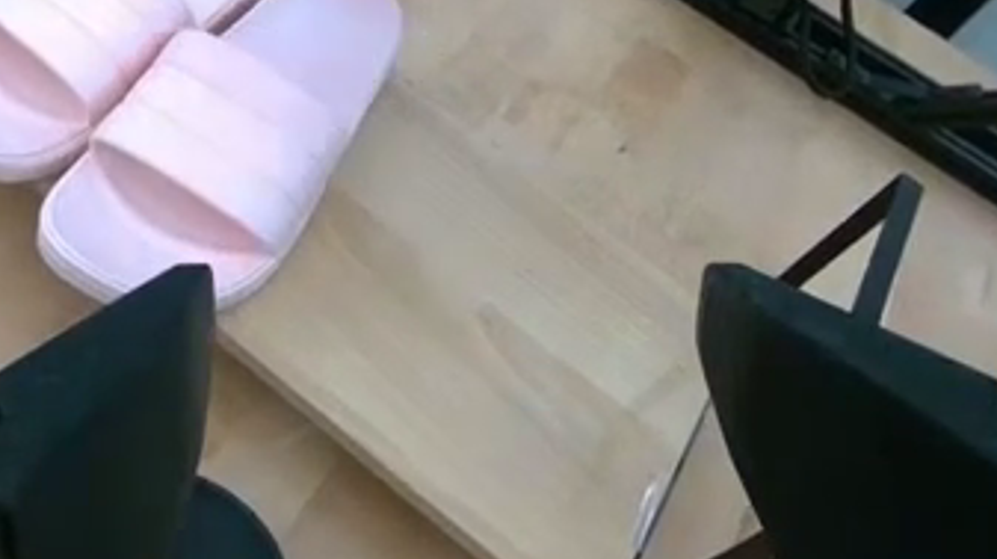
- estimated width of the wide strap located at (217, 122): 9.3 cm.
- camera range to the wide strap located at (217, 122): 43.0 cm.
